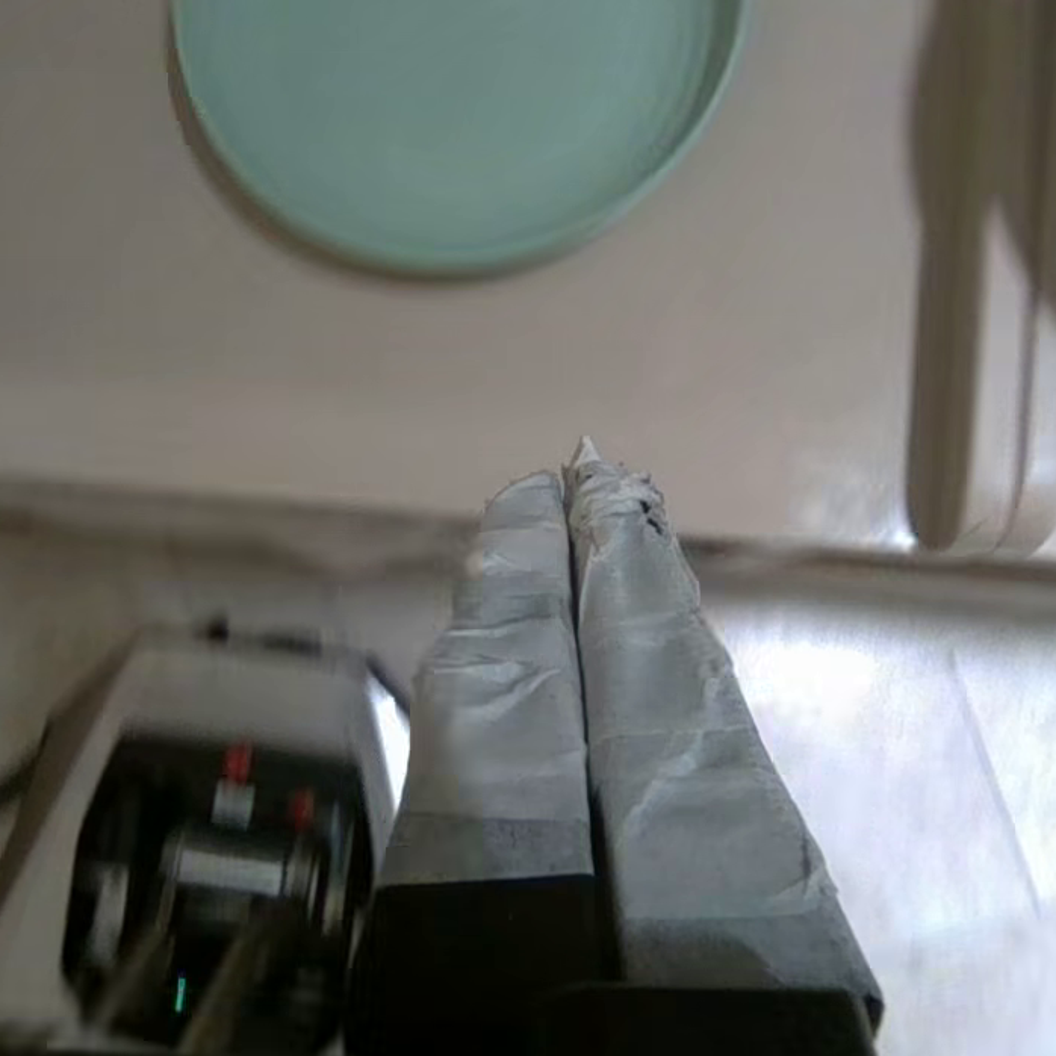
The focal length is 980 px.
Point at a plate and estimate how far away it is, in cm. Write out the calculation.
Location: (454, 121)
Edge pixels: (189, 139), (695, 139)
Span in pixels = 695 - 189 = 506 px
Actual span ≈ 18.5 cm
Distance = focal length × actual span / span in pixels = 980 × 18.5 / 506 = 35.8 cm
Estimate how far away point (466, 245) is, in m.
0.35
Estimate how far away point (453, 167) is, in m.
0.35
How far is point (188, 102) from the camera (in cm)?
36.1
